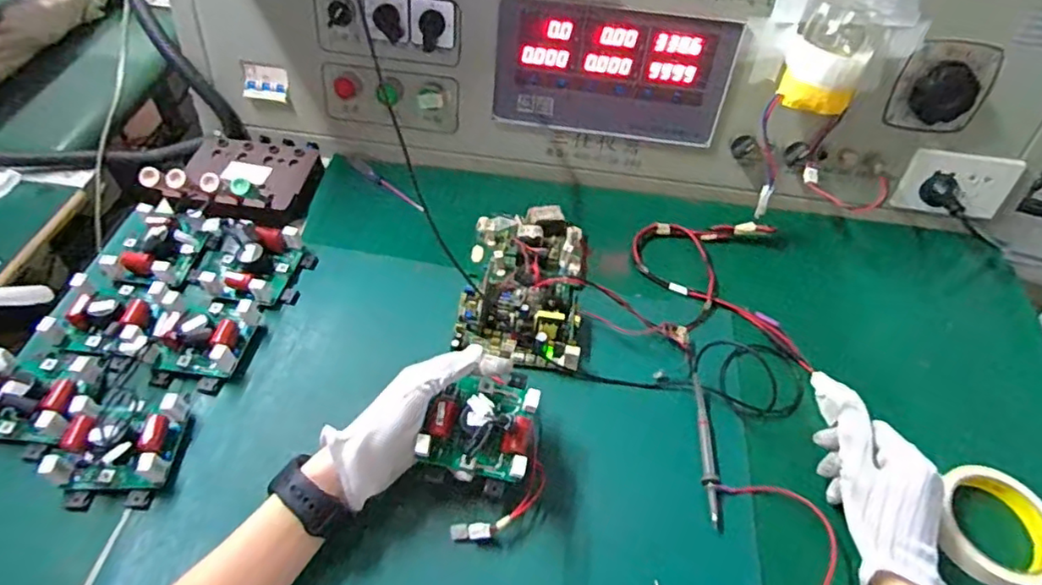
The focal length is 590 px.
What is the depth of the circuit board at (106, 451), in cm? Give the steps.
Endpoints: (40, 456), (184, 456)
Real span ≈ 11.8 cm
Span in the image = 184 − 40 = 144 px
Depth = focal length × real span / span in the image = 590 × 11.8 / 144 = 48.3 cm
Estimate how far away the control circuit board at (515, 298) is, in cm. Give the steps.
Endpoints: (535, 205), (536, 369)
Real span ≈ 16.9 cm
Span in the image = √((536 − 535)² + (369 − 205)²) = 164 px
Depth = focal length × real span / span in the image = 590 × 16.9 / 164 = 60.8 cm
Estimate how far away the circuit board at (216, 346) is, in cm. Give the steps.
Endpoints: (152, 333), (266, 333)
Real span ≈ 10.6 cm
Span in the image = 266 − 152 = 114 px
Depth = focal length × real span / span in the image = 590 × 10.6 / 114 = 54.9 cm
